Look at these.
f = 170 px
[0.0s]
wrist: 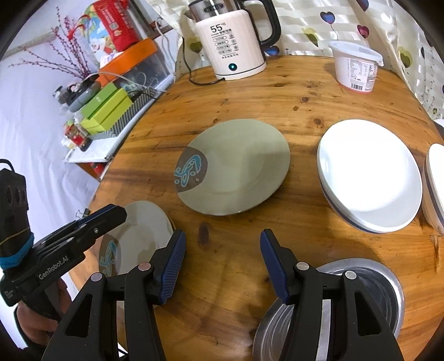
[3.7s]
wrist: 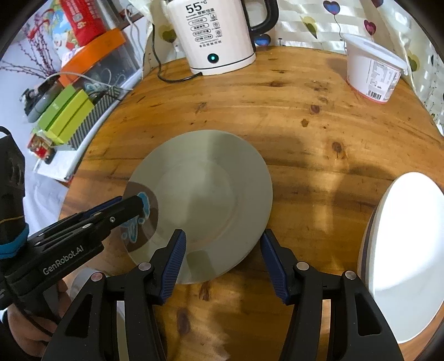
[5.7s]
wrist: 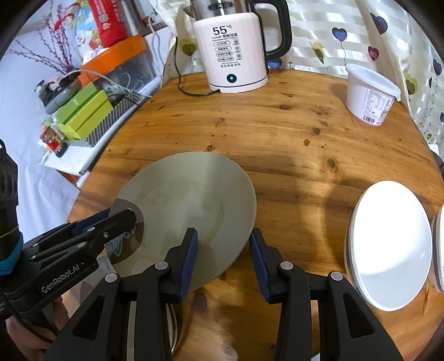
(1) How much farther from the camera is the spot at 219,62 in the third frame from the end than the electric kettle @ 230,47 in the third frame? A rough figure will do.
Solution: 4 inches
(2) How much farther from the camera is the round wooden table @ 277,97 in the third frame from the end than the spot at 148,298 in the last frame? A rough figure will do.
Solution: 9 inches
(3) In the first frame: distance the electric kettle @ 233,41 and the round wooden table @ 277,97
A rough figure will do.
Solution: about 7 inches
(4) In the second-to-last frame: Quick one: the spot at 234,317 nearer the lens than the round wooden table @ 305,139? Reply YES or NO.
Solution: YES
